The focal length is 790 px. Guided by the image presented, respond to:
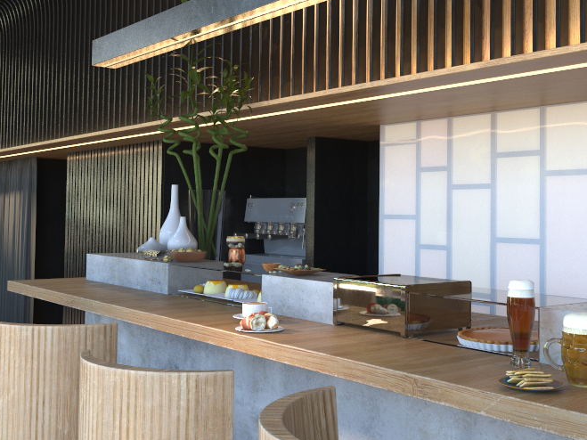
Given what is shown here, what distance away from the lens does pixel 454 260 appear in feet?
14.9

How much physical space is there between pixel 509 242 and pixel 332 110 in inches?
47.6

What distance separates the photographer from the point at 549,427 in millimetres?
1670

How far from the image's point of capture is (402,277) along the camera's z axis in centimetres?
289

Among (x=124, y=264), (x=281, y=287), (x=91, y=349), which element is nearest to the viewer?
(x=91, y=349)

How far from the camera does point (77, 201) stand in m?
7.77

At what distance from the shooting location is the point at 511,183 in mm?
4221

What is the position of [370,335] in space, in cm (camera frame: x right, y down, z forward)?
(26, 38, 263)

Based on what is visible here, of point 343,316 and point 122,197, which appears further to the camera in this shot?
point 122,197

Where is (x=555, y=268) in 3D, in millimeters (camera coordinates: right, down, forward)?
(1338, 247, 4002)

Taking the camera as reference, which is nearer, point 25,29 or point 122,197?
point 122,197

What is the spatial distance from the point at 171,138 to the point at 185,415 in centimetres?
473

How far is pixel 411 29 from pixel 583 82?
0.78m

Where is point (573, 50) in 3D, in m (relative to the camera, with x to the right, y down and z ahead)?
(0.98, -0.59, 2.71)

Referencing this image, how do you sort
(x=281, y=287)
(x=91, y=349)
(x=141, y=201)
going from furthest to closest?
(x=141, y=201) → (x=281, y=287) → (x=91, y=349)

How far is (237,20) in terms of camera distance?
3525mm

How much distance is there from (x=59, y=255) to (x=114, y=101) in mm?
3614

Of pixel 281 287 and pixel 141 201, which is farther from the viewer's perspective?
pixel 141 201

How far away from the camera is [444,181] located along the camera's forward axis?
15.1 feet

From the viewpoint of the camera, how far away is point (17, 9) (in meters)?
7.61

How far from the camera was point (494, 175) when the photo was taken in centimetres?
431

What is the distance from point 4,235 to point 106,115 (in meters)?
4.00

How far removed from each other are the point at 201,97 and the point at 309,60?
1.11 metres
